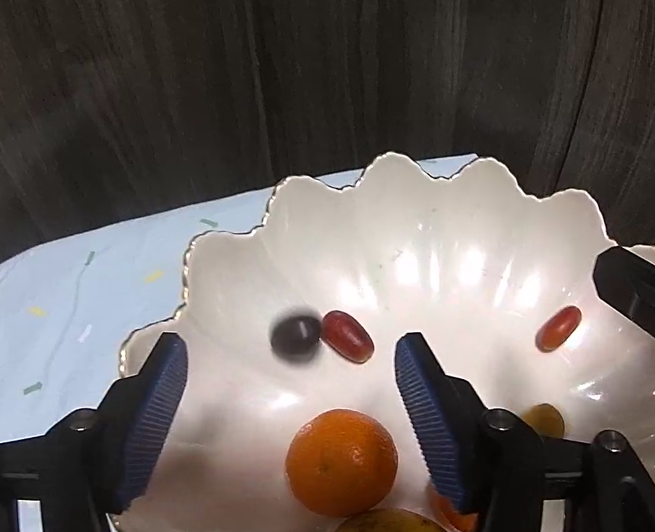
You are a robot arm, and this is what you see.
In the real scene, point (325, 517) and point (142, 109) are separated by 41.2 cm, point to point.
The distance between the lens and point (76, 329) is 23.5 cm.
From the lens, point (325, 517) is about 16.3 cm away.
